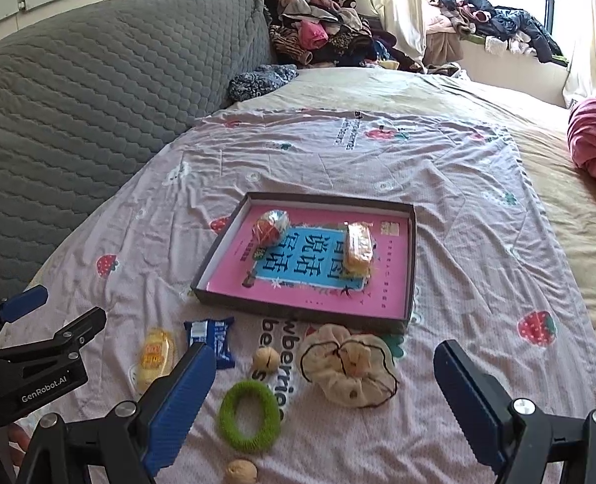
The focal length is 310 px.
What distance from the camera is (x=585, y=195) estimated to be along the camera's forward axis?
0.504 metres

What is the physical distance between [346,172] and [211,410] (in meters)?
0.504

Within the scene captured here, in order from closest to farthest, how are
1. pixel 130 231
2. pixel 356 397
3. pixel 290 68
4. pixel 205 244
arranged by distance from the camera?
1. pixel 356 397
2. pixel 205 244
3. pixel 130 231
4. pixel 290 68

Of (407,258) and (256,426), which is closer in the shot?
(256,426)

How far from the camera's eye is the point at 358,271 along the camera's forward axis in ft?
1.394

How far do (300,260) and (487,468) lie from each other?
0.384 metres

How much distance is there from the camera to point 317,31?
1473mm

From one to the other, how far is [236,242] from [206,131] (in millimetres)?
539

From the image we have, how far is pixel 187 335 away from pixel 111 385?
14.0cm

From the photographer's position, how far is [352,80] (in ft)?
4.105

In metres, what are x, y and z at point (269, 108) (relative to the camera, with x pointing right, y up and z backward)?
(-0.105, 0.463, -0.990)

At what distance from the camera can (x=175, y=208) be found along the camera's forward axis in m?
0.621

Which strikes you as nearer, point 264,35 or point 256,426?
point 256,426

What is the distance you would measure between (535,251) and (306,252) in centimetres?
39.7

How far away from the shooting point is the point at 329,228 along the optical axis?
51.2cm

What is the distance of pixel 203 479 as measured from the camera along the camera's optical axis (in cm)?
24.2

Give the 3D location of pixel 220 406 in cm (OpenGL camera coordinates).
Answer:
(-9.1, -18.1, -29.9)

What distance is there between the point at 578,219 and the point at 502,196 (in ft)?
0.675

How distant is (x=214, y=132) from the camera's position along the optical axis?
0.873m

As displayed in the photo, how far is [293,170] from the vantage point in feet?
2.122

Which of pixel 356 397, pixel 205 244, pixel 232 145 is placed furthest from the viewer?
pixel 232 145

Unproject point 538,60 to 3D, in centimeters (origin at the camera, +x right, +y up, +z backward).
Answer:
(203.0, 166.4, -168.1)
